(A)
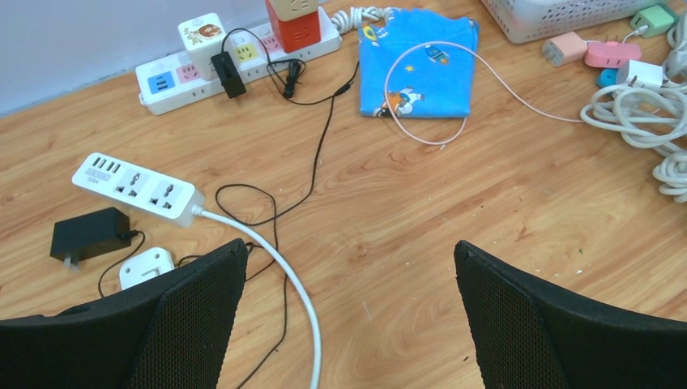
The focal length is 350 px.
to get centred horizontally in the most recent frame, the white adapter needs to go right.
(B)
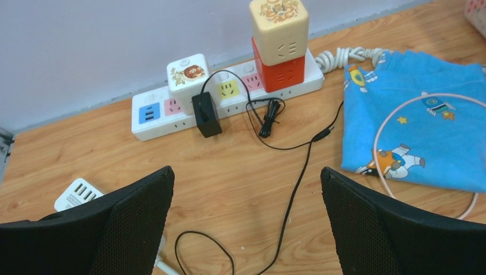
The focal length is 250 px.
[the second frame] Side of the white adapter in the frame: left.
